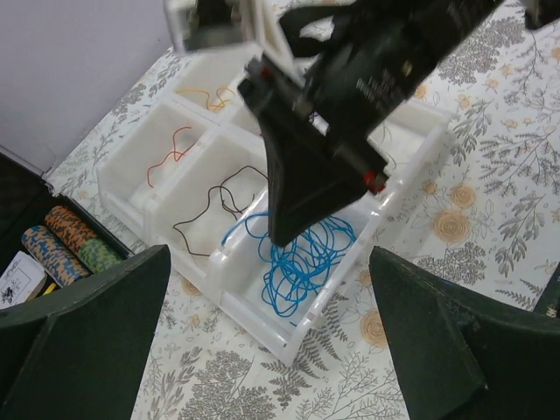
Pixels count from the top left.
Q1. How far forward along the tool axis does the cloth at 477,222 sit relative to the gripper's fingertips? Give it in cm. Roughly is fine. Number only.
A1. 16

Q2. I need to line up with the cloth at 477,222. How far sideways? Give it in cm. Roughly is fine.
A2. right by 24

